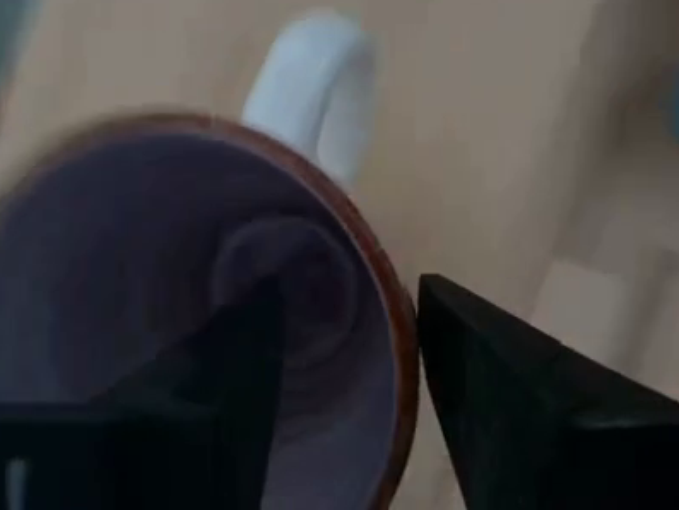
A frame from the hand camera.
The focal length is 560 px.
Would the ribbed lilac mug get closer to the centre if the camera's view shifted right?
Answer: No
If the camera pans left, does the ribbed lilac mug leave the frame earlier or later than whatever is at the centre right now?
Answer: Later
